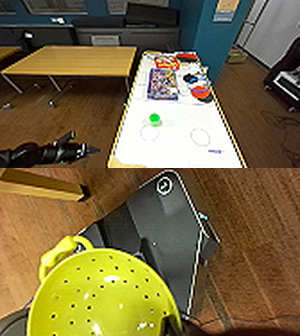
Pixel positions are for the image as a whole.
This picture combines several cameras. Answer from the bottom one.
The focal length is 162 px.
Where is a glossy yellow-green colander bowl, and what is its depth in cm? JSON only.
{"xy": [99, 299], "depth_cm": 15.7}
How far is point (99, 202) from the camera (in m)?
1.044
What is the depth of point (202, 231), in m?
0.512
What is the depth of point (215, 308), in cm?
83.1
